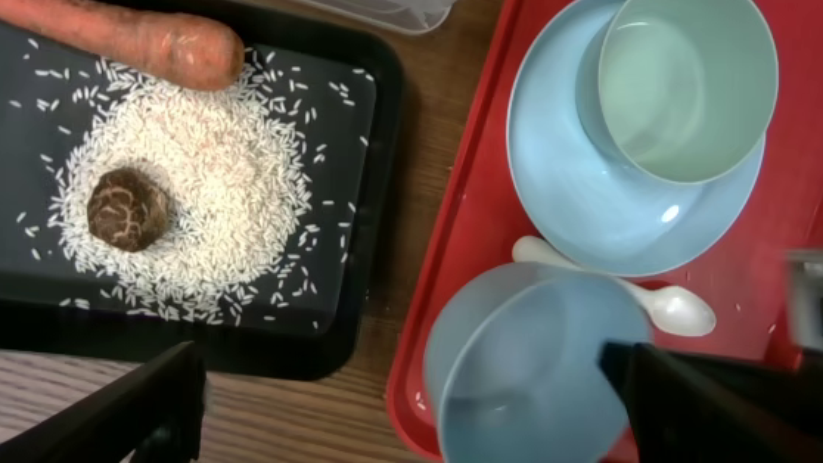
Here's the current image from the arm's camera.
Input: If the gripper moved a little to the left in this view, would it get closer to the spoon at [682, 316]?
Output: no
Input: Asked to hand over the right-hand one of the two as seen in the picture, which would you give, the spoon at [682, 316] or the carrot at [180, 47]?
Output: the spoon
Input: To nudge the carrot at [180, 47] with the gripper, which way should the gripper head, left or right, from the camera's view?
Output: left
